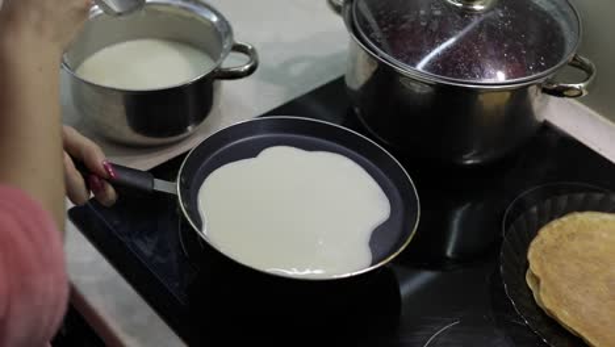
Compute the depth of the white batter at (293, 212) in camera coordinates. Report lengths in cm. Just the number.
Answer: 99.5
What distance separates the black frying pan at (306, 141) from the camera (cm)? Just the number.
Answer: 108.0
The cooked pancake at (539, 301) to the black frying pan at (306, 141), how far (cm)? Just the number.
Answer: 28.7
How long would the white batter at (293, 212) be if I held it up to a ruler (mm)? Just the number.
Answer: 181
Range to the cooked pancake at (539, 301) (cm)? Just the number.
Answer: 99.8
